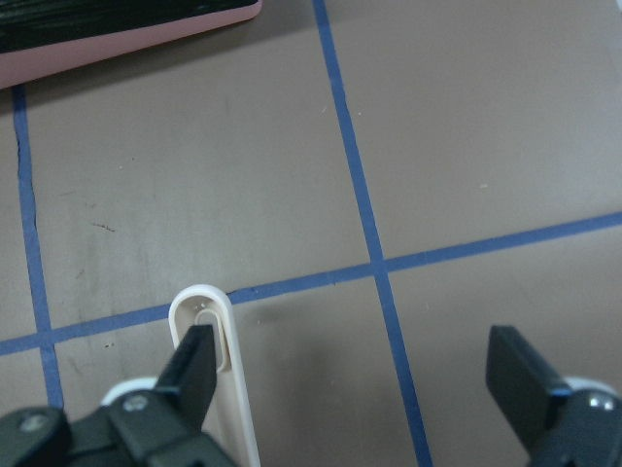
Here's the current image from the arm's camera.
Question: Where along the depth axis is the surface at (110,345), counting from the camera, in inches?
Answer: around 12.2 in

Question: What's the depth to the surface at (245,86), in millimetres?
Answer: around 347 mm

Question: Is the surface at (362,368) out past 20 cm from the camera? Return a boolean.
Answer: true

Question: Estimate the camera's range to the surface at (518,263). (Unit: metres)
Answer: around 0.328 m

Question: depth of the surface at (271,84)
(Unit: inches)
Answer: around 13.7 in

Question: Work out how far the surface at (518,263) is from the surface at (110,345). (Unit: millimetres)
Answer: around 296 mm

